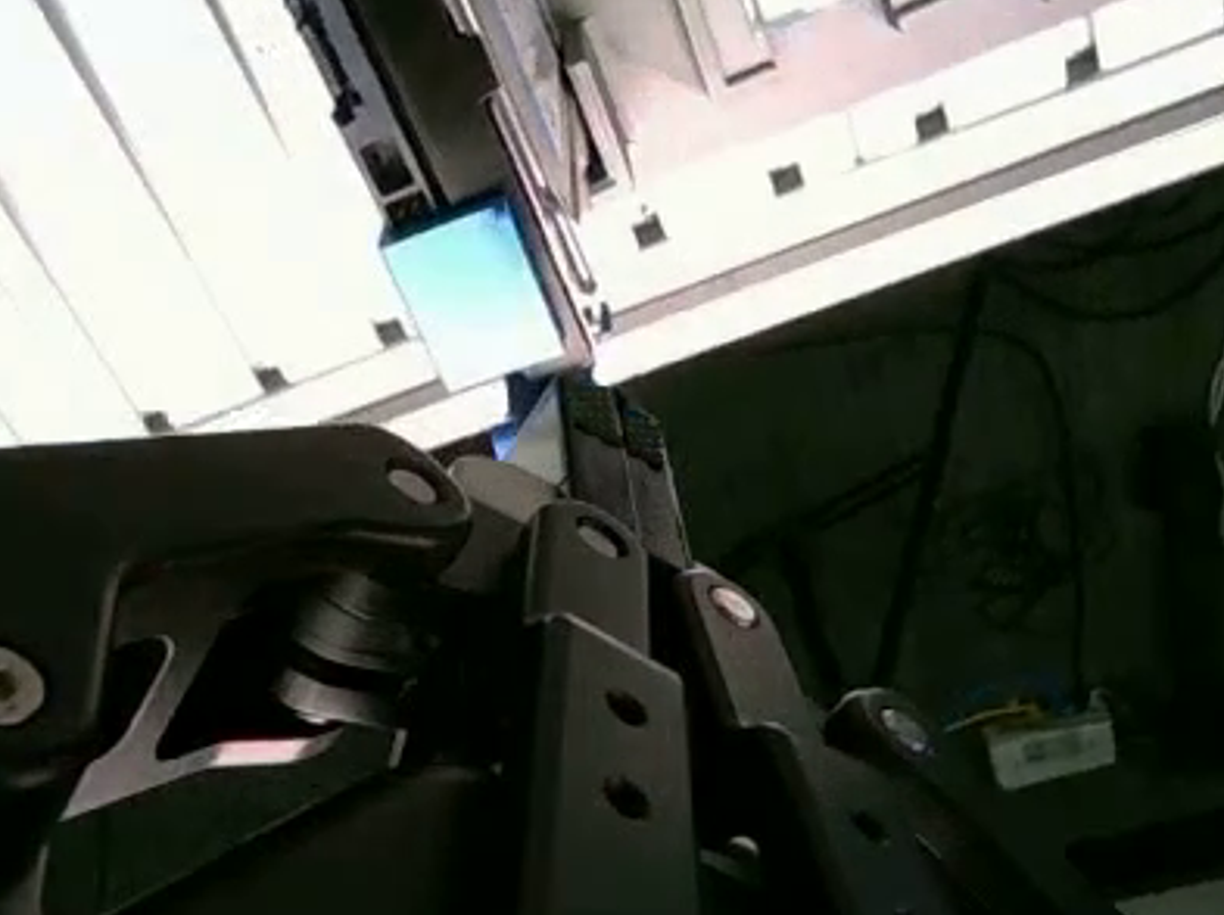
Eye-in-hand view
[request] Considering only the vertical axis of the image, is the disk down or up from the pale tray at (x=963, y=20)?
[reply] down
[request] Is the disk narrow enough for a 4.1 cm grip? (Y/N)
[reply] Y
[request] Tell me: is the disk closer to or farther from the camera than the pale tray at (x=963, y=20)?
[reply] closer
[request] quick one: does the pale tray at (x=963, y=20) move right or left to get to the disk?
[reply] left
